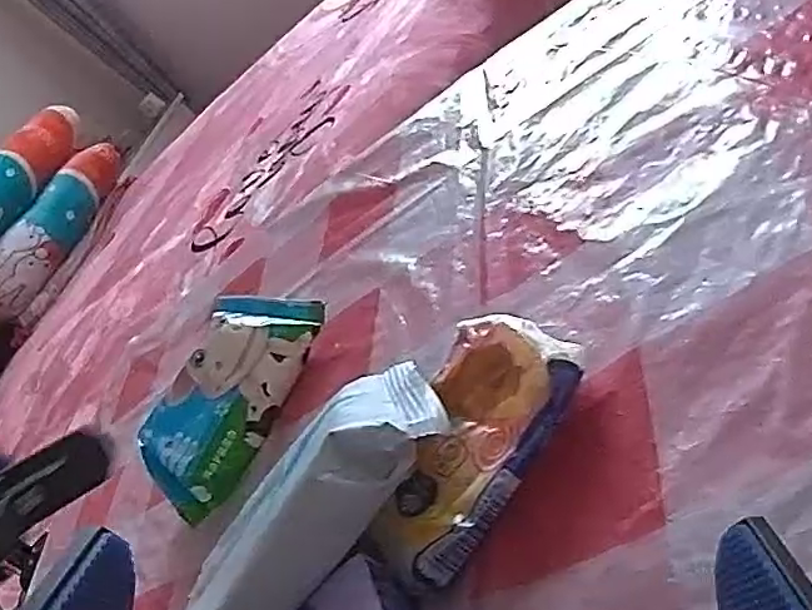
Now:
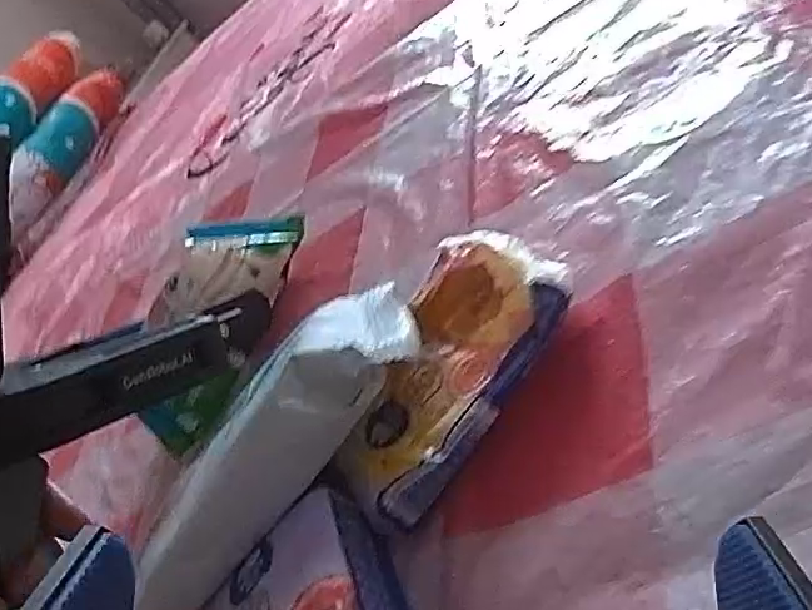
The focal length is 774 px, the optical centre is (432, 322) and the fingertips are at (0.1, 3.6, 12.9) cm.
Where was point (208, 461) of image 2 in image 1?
[249, 532]
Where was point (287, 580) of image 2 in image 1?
out of view
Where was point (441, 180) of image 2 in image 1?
[453, 261]
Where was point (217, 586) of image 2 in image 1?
out of view
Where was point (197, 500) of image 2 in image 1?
[239, 570]
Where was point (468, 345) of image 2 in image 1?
[490, 420]
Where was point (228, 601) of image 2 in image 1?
out of view
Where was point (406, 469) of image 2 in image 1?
[437, 535]
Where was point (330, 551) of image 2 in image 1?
out of view
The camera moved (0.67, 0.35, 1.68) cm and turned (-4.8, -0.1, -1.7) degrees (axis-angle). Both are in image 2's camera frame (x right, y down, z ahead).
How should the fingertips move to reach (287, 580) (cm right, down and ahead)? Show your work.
Same point in image 1: out of view, so can't triangulate
Depth by eye ≈ 16.7 cm
Right of the camera ≈ -3.3 cm
Down from the camera ≈ 5.9 cm
Offset = (right, down, depth) − fingertips = (-3.3, 5.9, 16.7) − (0.1, 3.6, 12.9) = (-3.4, 2.3, 3.8) cm
Is that point where the fingertips would close? no
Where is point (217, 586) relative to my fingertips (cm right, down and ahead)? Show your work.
Same point in image 1: out of view, so can't triangulate
Depth by eye ≈ 18.5 cm
Right of the camera ≈ -5.5 cm
Down from the camera ≈ 6.8 cm
Offset = (right, down, depth) − fingertips = (-5.5, 6.8, 18.5) − (0.1, 3.6, 12.9) = (-5.6, 3.2, 5.6) cm
Is that point where the fingertips would close? no
